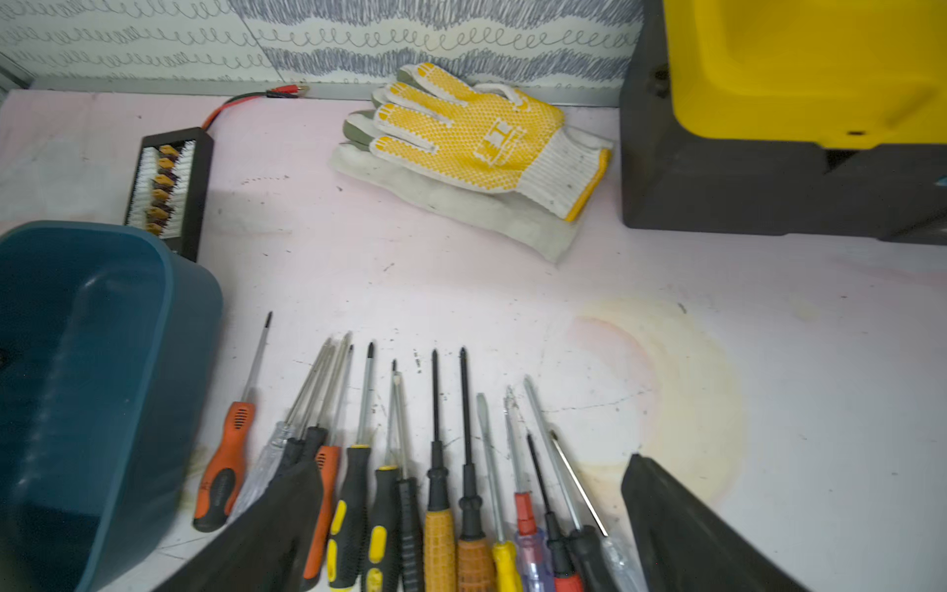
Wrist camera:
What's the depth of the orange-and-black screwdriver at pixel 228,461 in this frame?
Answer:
Approximately 25.3 cm.
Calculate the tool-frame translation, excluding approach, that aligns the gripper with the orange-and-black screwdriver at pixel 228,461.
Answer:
It's 18.5 cm to the left and 13.3 cm down in the gripper's frame.
